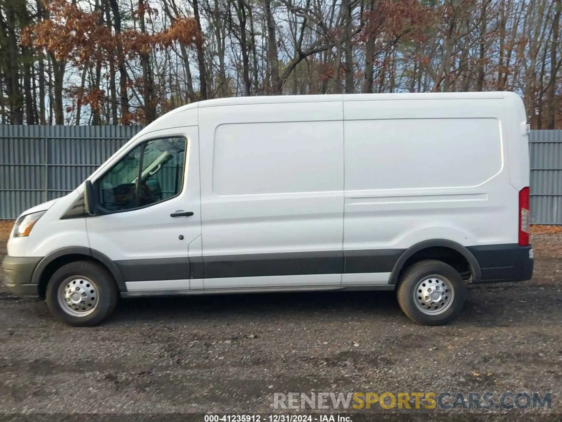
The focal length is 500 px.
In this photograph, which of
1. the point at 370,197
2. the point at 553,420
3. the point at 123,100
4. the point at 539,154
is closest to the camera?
the point at 553,420

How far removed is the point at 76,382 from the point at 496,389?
10.9 ft

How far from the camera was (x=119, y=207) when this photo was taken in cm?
515

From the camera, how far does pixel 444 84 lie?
53.4 feet

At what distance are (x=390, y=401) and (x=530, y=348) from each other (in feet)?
5.95

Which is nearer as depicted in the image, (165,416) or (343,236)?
(165,416)

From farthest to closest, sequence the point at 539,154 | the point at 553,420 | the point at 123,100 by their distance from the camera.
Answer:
1. the point at 123,100
2. the point at 539,154
3. the point at 553,420

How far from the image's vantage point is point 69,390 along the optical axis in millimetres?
3887

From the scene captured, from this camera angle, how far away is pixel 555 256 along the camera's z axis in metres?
8.73

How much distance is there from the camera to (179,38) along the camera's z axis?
12.4 m

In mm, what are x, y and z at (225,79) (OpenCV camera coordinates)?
(-1910, -4553, 17254)

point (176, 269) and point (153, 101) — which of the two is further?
point (153, 101)

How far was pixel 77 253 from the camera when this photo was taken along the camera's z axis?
509cm

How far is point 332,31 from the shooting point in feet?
41.9

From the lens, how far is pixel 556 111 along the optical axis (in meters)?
22.0

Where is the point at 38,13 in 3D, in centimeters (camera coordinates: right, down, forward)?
(-735, -596, 1511)

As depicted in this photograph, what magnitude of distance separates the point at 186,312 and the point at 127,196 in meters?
1.55

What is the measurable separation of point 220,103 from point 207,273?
1752 millimetres

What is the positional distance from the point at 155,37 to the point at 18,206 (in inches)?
209

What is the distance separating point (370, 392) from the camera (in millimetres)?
3844

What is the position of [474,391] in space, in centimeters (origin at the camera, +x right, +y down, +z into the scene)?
(149, 139, 384)

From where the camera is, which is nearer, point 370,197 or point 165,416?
point 165,416

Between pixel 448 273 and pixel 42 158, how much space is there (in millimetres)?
10176
